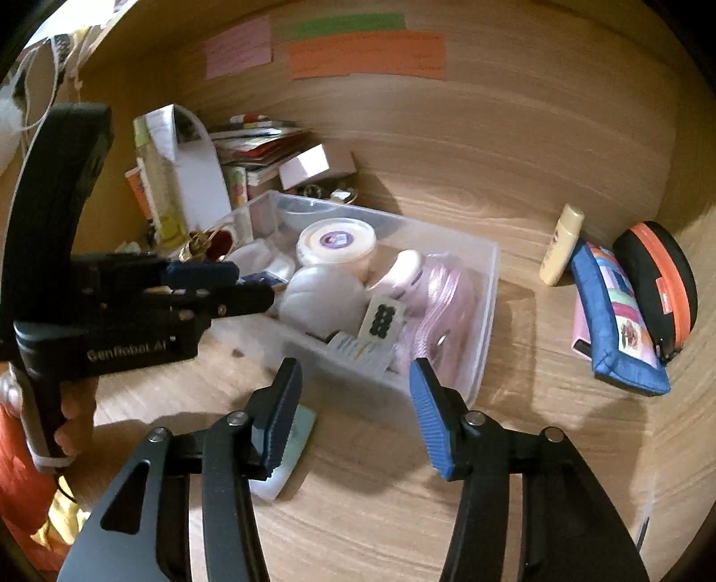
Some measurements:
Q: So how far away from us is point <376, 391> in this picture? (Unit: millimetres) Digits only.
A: 148
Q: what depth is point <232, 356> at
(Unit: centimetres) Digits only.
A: 22.4
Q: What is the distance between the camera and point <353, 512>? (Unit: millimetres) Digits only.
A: 134
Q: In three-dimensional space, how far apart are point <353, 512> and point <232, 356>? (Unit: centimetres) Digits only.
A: 16.1
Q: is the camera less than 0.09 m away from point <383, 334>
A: no
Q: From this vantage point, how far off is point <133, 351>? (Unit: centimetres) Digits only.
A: 7.5
